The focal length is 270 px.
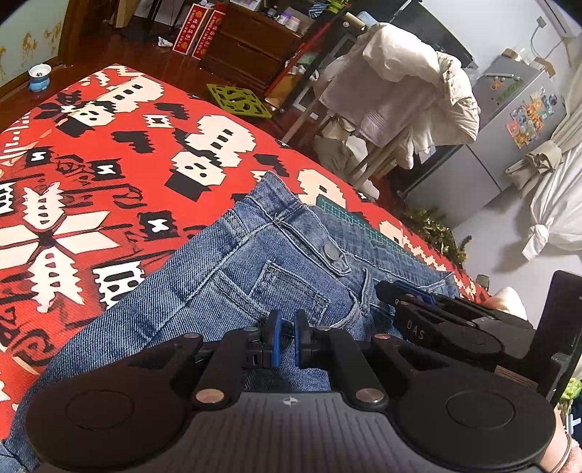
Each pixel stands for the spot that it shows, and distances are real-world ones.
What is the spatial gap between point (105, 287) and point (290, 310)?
0.405 feet

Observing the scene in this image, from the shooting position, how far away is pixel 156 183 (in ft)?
0.631

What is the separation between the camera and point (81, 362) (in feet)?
0.326

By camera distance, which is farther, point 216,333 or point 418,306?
point 418,306

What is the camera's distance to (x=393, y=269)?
294 millimetres

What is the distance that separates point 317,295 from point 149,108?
0.835ft

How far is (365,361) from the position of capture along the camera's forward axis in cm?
7.7

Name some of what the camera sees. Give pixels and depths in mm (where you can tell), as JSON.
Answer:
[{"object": "red patterned blanket", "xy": [91, 164], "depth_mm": 164}, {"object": "grey fridge", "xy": [517, 120]}]

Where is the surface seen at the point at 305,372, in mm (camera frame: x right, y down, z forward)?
(10, 79, 167)

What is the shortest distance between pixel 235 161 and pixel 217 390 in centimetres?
23.8

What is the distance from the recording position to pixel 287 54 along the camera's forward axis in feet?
4.148

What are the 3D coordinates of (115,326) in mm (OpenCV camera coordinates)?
(-97, 40, 123)

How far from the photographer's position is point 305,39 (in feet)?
3.904

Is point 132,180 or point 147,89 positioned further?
point 147,89

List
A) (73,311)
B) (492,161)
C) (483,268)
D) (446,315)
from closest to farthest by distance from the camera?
1. (73,311)
2. (446,315)
3. (492,161)
4. (483,268)

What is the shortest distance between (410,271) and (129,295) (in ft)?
1.005

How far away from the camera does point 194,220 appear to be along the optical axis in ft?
0.643

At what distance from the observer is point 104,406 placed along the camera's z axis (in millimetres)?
46
